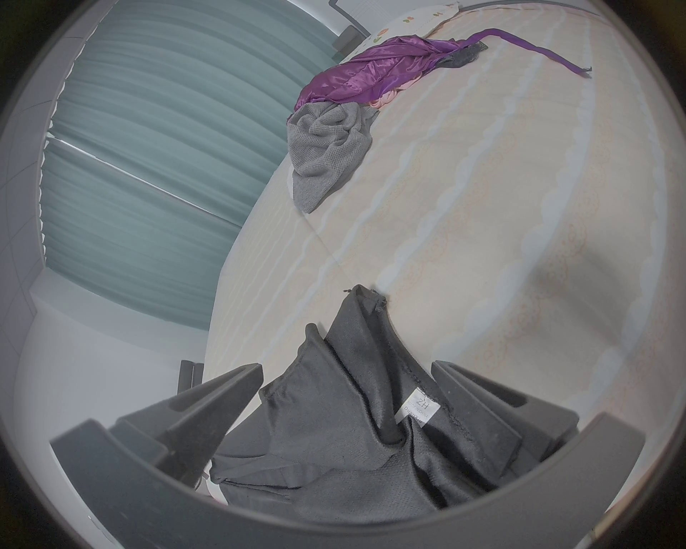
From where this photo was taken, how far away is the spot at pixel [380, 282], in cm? approx. 15.9cm
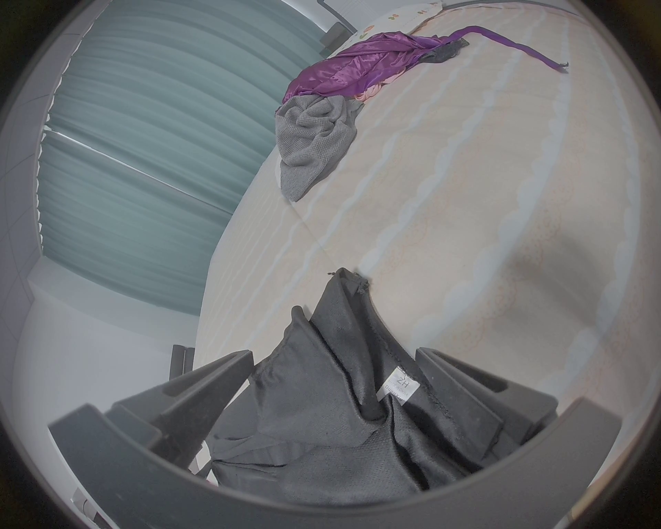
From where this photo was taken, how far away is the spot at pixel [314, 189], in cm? approx. 28.4cm
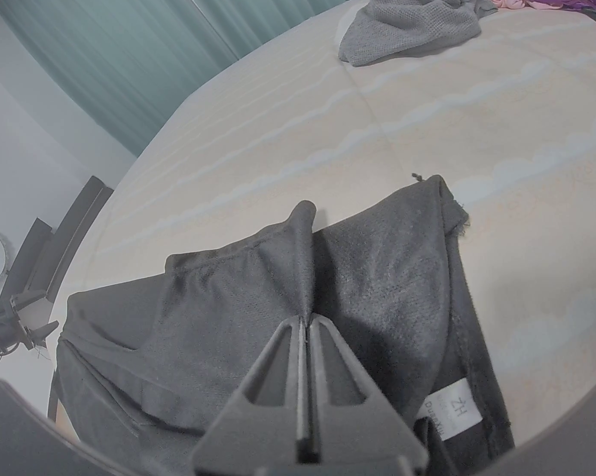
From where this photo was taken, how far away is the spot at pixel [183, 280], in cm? approx. 16.2cm
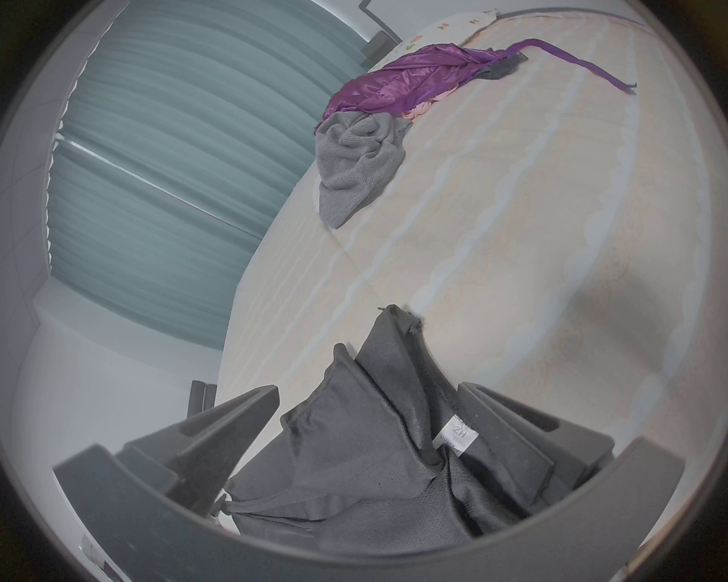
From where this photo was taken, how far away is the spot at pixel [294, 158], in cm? approx. 120.9cm
